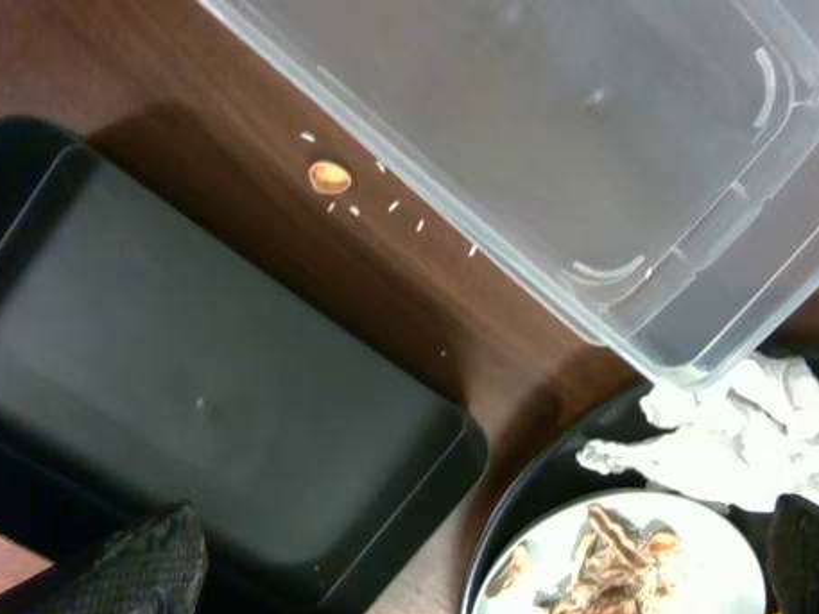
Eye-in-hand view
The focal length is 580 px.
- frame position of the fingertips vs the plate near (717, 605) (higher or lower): higher
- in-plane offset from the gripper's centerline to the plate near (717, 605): right by 144 mm, then down by 251 mm
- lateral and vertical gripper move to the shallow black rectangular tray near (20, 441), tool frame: left by 257 mm, then down by 124 mm
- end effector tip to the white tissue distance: 273 mm
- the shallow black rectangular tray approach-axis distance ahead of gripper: 182 mm
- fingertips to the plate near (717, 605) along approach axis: 181 mm
